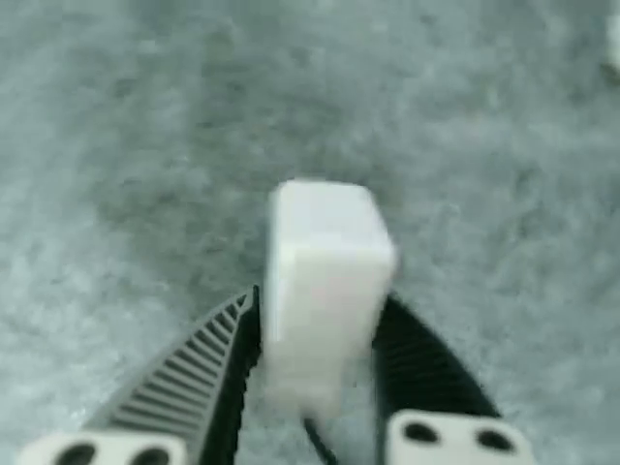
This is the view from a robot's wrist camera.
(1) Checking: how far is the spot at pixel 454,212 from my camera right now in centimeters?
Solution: 11.8 cm
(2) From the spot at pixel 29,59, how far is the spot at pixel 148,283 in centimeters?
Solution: 6.5 cm
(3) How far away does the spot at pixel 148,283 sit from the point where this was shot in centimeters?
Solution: 12.5 cm
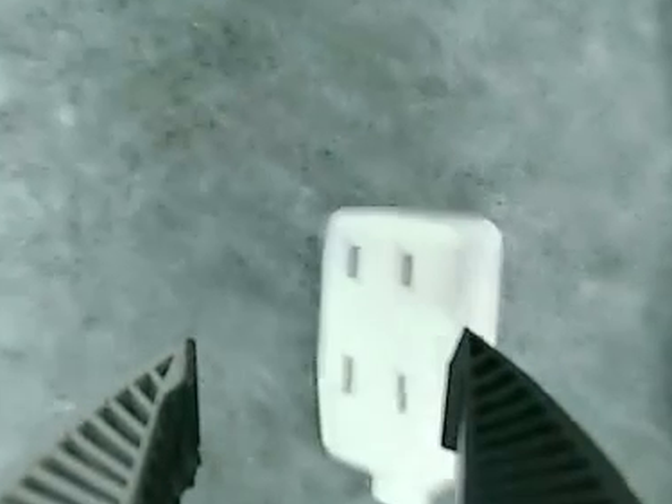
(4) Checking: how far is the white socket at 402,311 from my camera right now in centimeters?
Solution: 15.6 cm
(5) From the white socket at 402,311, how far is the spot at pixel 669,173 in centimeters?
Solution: 7.1 cm
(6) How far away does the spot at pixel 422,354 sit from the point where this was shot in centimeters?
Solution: 15.5 cm
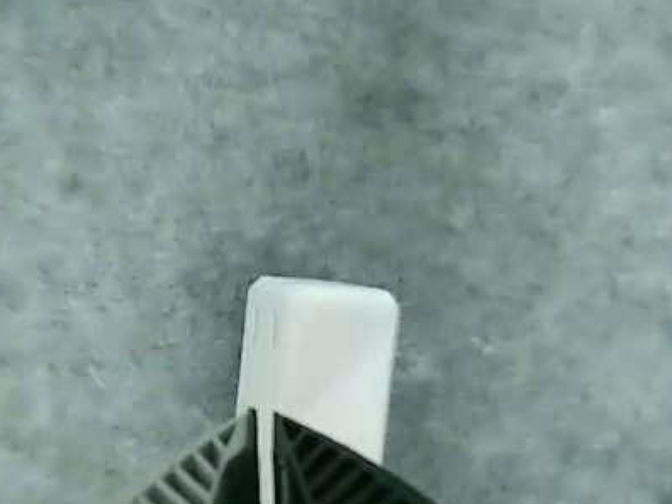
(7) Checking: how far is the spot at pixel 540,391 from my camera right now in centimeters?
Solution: 17.3 cm
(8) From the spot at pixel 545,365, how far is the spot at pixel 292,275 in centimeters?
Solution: 6.2 cm
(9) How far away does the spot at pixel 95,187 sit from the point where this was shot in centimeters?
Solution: 15.3 cm
